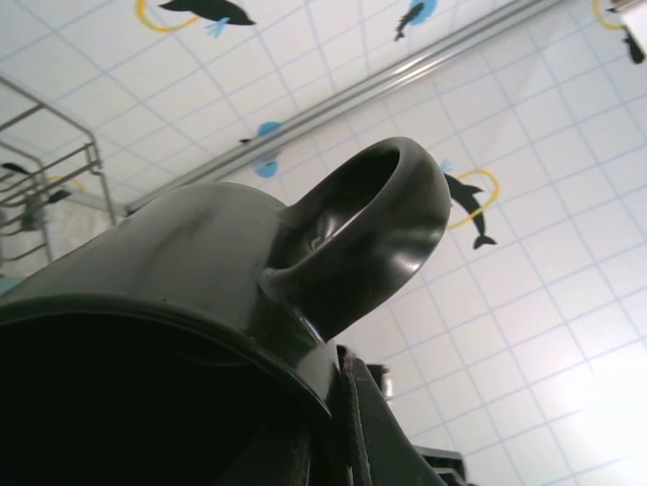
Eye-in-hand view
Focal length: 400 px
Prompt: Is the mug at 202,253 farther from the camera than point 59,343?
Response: nope

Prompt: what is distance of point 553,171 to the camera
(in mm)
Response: Somewhere near 665 millimeters.

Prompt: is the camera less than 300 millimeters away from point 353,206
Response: yep

